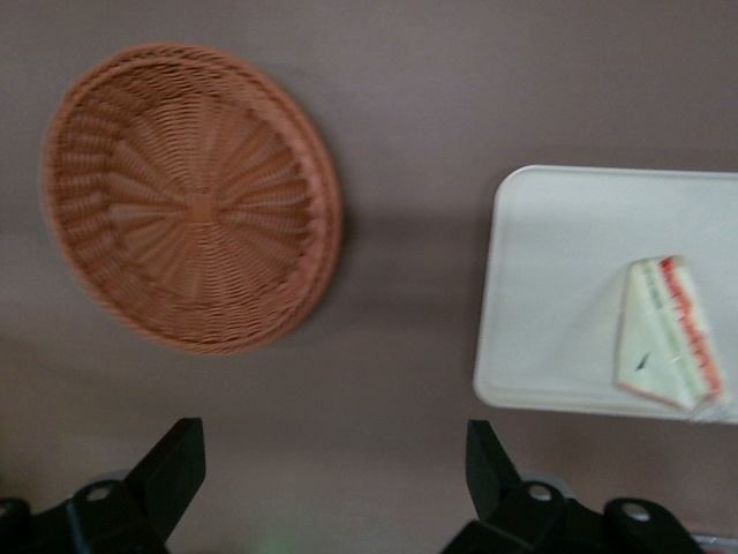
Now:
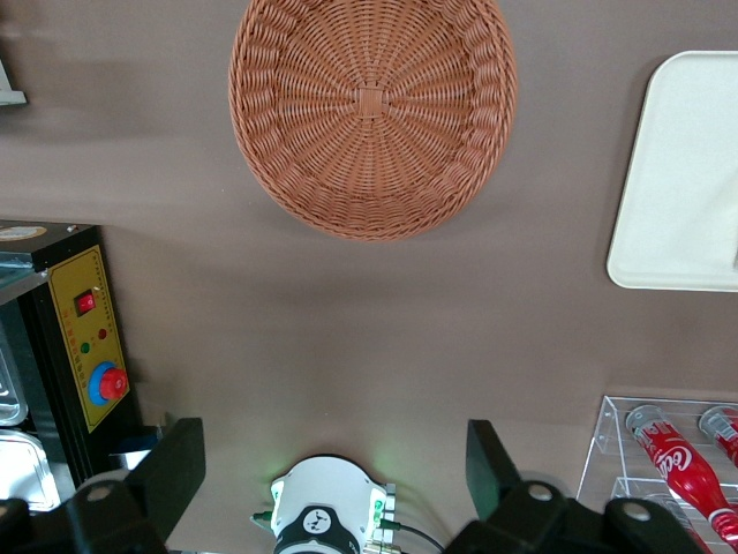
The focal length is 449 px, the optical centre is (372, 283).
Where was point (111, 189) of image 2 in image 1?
out of view
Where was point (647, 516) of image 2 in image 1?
on the gripper
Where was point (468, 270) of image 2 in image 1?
[328, 380]
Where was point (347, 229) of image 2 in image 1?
[178, 341]
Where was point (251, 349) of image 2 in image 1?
[110, 452]
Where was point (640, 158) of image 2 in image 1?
[498, 271]
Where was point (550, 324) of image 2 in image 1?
[423, 440]
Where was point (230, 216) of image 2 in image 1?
[76, 316]
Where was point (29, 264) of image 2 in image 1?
out of view
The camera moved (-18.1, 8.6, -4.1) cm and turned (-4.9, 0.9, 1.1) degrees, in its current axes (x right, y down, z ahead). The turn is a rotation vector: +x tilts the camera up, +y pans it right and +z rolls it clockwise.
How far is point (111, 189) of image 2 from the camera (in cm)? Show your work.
Match in image 1: out of view, so can't triangulate
Depth by eye ~ 56.4 cm
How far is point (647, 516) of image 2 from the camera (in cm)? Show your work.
Match in image 1: it moves with the camera, so can't triangulate
Depth by eye ~ 9.3 cm
